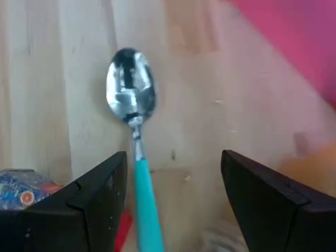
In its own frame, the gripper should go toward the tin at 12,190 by 9.4 centimeters left and 2.4 centimeters down.
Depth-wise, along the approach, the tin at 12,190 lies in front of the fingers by 1.1 centimeters.
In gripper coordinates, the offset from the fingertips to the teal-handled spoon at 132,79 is 3.1 centimeters left, 2.8 centimeters up and 7.4 centimeters forward.
